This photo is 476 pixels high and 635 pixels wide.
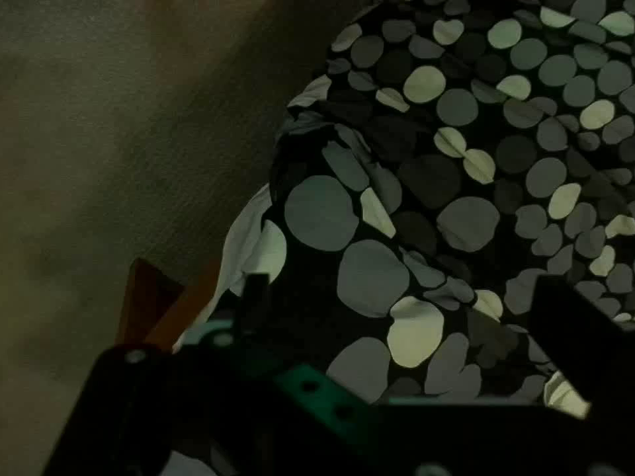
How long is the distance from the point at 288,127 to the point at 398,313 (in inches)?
12.80

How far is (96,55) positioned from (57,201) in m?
0.392

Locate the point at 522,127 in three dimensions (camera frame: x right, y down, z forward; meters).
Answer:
(0.270, -0.146, 0.645)

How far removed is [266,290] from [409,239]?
53.8cm

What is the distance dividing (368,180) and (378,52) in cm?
19.7

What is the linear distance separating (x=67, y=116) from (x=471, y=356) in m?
1.066

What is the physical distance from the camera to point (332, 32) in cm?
123.2

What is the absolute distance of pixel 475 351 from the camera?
0.707 metres

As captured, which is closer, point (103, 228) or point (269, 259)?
point (269, 259)

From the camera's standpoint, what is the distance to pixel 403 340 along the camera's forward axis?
1.917 ft

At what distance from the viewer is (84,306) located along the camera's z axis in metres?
1.399

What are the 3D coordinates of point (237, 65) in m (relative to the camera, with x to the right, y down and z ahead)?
(-0.200, -0.432, 1.215)

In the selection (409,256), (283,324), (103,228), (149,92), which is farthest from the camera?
(103,228)

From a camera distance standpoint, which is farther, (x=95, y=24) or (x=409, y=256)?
(x=95, y=24)

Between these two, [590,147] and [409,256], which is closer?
[409,256]

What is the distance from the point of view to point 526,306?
73.7cm

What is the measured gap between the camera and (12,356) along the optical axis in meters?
1.419

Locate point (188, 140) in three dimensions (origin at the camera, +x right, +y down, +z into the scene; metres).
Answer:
(-0.338, -0.256, 1.267)

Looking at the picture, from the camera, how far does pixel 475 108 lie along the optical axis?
649 mm

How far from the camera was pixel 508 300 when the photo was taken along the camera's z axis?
72.7 centimetres

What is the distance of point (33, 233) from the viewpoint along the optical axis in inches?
50.33

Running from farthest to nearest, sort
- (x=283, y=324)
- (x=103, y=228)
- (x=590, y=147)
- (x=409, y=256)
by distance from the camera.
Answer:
(x=103, y=228)
(x=590, y=147)
(x=409, y=256)
(x=283, y=324)

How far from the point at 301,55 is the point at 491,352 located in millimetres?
869
